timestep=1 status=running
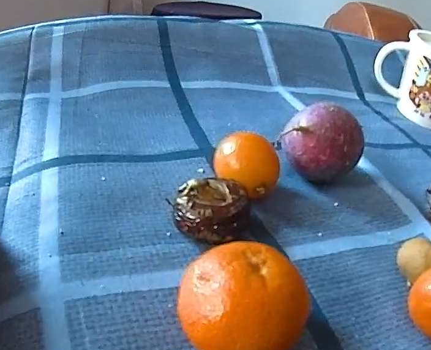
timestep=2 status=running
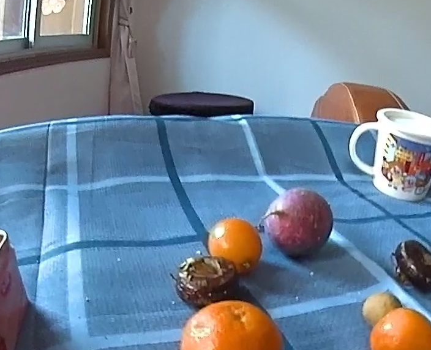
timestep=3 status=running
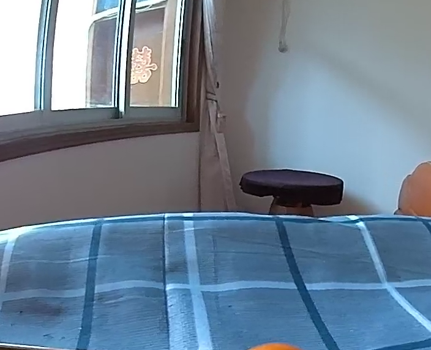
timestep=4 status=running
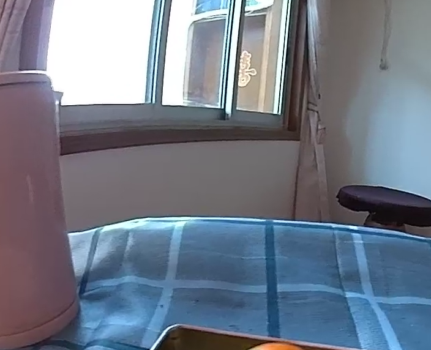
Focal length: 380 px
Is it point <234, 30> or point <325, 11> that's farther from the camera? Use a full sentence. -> Comparing point <325, 11> and point <234, 30>, the more distant object is point <325, 11>.
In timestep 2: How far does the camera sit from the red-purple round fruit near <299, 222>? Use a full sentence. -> Seen from the camera, the red-purple round fruit near <299, 222> lies at a depth of 256 mm.
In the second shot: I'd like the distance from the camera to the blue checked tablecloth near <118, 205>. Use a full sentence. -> The blue checked tablecloth near <118, 205> has a depth from the camera of 328 mm.
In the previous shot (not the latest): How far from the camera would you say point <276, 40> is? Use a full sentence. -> Judging by eye, point <276, 40> is 2508 mm from the camera.
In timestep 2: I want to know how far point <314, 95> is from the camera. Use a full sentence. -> In camera coordinates, point <314, 95> has a depth of 2440 mm.
